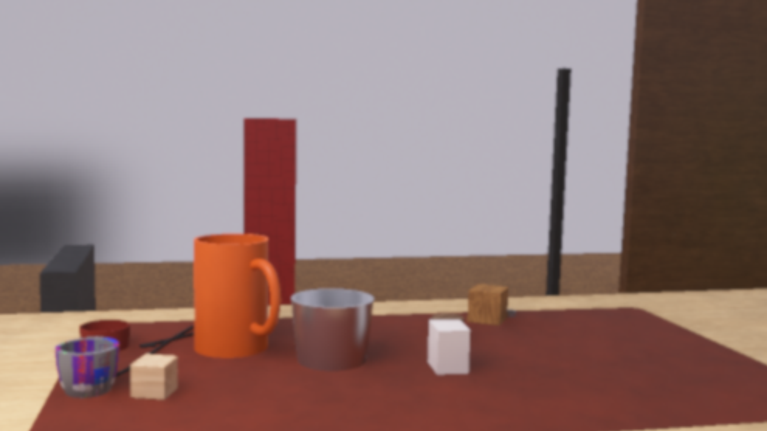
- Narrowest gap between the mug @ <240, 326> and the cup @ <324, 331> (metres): 0.010
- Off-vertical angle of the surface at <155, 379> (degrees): 0
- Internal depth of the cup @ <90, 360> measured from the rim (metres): 0.033
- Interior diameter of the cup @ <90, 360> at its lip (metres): 0.044
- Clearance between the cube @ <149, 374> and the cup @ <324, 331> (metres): 0.119
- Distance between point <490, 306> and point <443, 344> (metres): 0.197
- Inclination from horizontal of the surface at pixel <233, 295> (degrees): 90
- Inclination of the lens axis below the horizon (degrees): 7
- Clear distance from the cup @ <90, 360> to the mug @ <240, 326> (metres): 0.105
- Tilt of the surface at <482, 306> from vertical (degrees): 0
